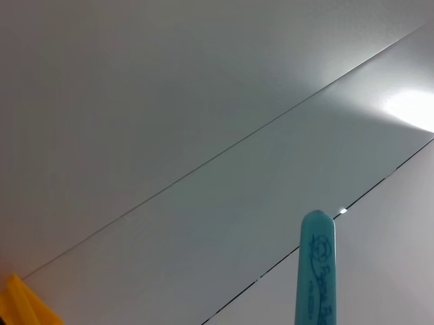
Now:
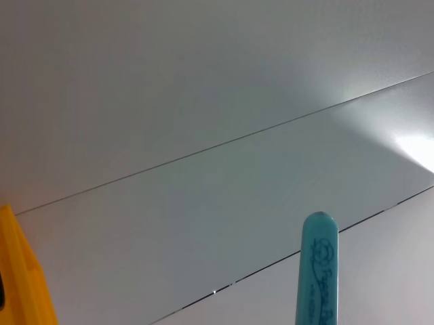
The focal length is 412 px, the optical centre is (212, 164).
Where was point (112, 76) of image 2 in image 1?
[82, 119]
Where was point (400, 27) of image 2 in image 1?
out of view
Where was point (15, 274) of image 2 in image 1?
out of view
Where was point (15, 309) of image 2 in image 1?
out of view
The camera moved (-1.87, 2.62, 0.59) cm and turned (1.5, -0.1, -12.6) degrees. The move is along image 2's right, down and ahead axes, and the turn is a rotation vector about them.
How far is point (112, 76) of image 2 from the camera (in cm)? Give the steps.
Match in image 1: (82, 119)
Lens distortion: small
Corrected for the turn = (82, 119) rotated by (-1.5, 0.1, 12.6) degrees = (95, 103)
Disparity in y = 103 − 76 = 27 px
Pixels from centre = 103 − 164 = -61 px
Depth = (focal length × move down − pixels from centre × move ahead) ÷ disparity = (412 × 2.62 − (-61) × 0.59) ÷ 27 = (1079.44 − (-35.99)) ÷ 27 = 1115.43 ÷ 27 = 41.3 cm
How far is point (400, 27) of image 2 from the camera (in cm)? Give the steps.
Match in image 1: out of view, so can't triangulate
Estimated depth ≈ 58.3 cm
